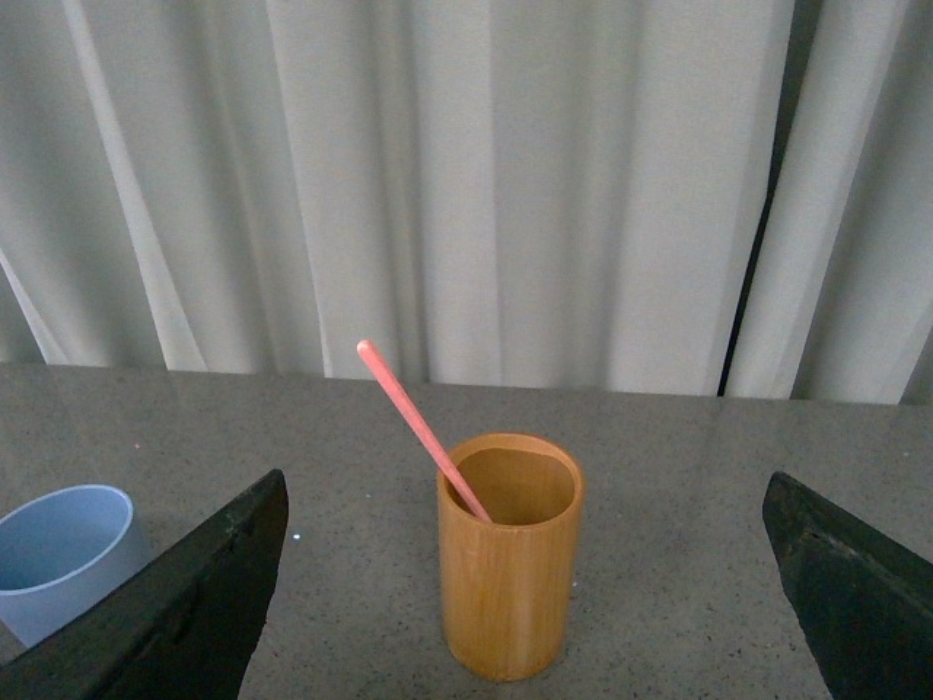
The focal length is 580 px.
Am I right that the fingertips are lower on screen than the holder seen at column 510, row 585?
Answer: no
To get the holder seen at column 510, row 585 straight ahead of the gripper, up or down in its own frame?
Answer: down
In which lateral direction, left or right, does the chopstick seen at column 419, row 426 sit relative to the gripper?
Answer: left
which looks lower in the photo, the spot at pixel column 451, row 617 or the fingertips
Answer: the spot at pixel column 451, row 617
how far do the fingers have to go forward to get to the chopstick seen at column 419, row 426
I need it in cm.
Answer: 17.2 centimetres
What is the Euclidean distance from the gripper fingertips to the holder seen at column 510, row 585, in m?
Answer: 0.232 metres
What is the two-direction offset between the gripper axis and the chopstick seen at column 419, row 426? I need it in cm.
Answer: 3.4 centimetres to the left; 11.6 centimetres down
